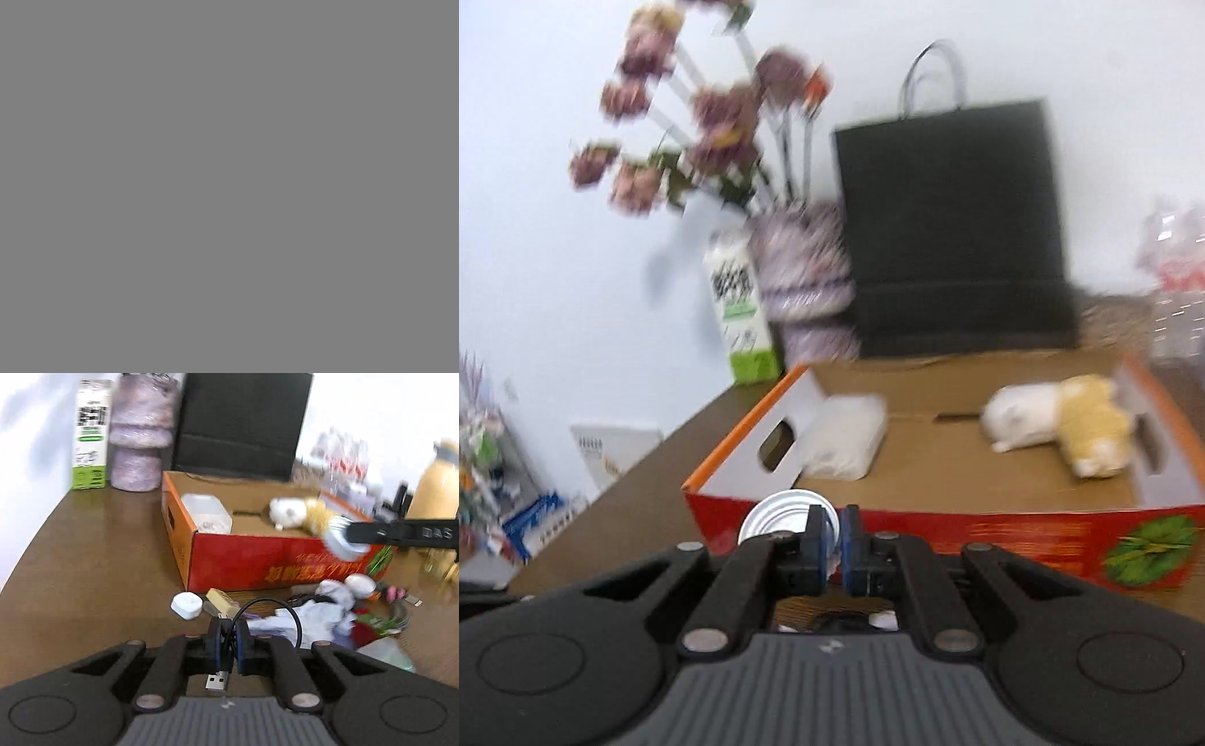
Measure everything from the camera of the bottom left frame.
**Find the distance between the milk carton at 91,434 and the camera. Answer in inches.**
16.9 in.

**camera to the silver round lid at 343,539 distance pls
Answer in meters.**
0.209 m.

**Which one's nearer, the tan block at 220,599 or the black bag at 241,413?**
The tan block.

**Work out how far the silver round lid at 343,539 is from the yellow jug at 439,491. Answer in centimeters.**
54.7 cm.

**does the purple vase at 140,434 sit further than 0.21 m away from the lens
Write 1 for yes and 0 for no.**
1

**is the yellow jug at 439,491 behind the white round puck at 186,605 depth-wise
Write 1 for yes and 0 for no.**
1

